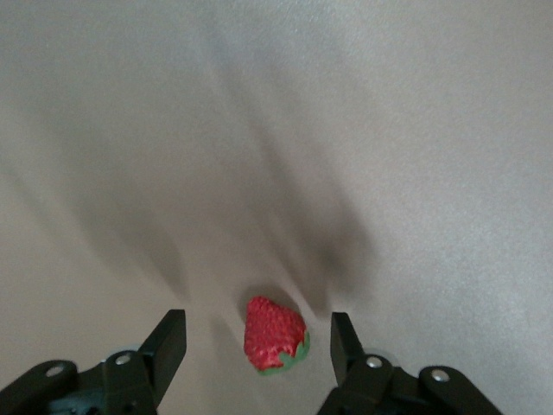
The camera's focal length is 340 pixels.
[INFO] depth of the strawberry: 15.4 centimetres
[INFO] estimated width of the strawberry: 3.1 centimetres
